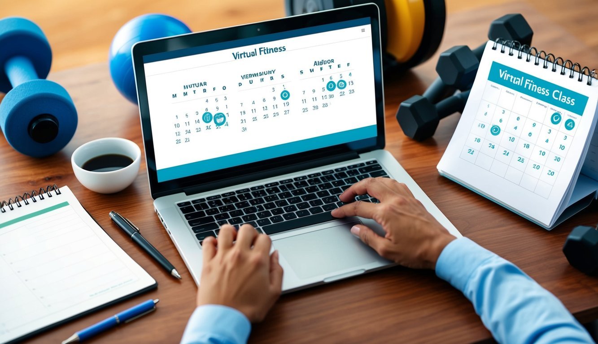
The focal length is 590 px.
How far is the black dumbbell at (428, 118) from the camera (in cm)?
123.0
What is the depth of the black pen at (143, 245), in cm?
97.8
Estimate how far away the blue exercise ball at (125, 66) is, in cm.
124.5
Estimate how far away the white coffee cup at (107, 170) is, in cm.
109.1
